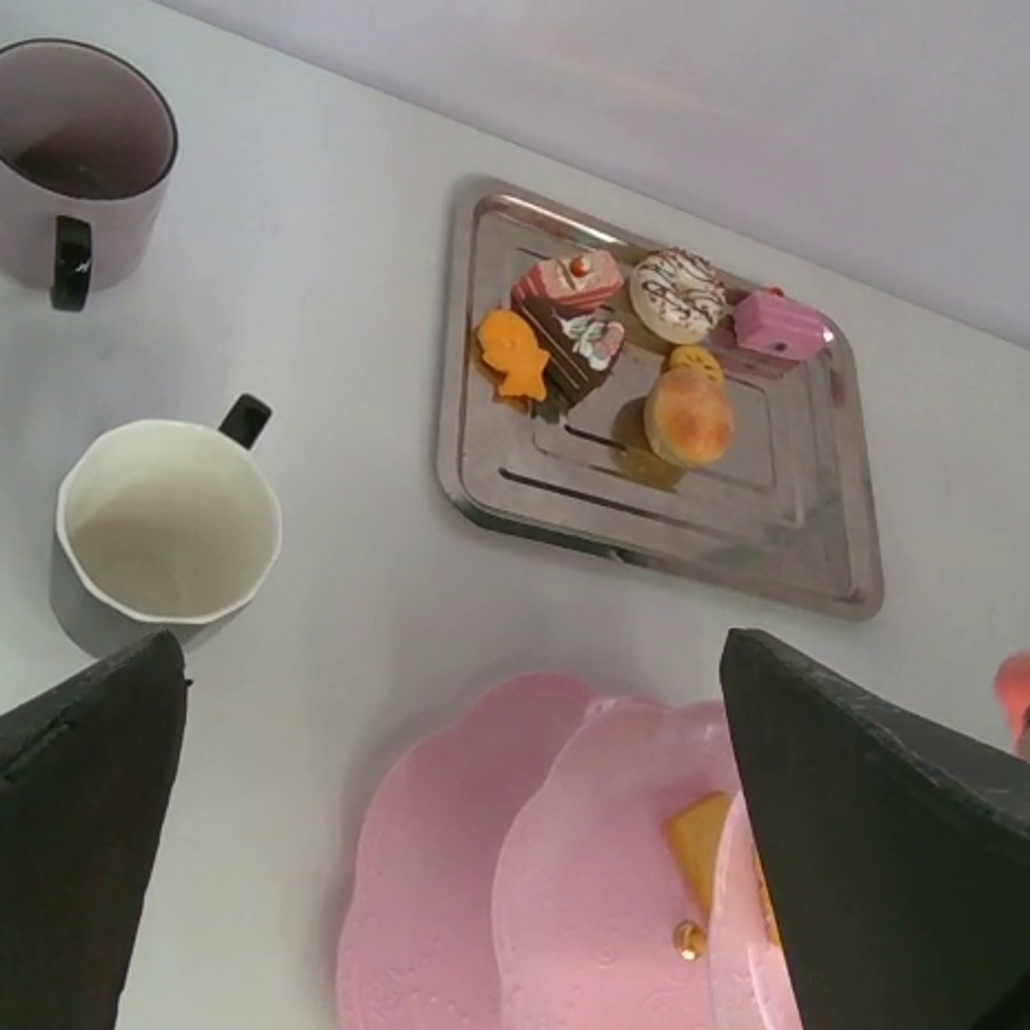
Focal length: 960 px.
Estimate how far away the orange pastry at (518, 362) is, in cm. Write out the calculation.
Physical span ~ 6.3 cm
Edges: (496, 308), (534, 401)
Apparent span = sqrt((534 - 496)**2 + (401 - 308)**2) = 100 px
Depth = focal length * physical span / apparent span = 960 * 6.3 / 100 = 60.5 cm
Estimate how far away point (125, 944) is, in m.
0.122
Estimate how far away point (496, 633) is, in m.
0.537
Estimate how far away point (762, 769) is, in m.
0.131
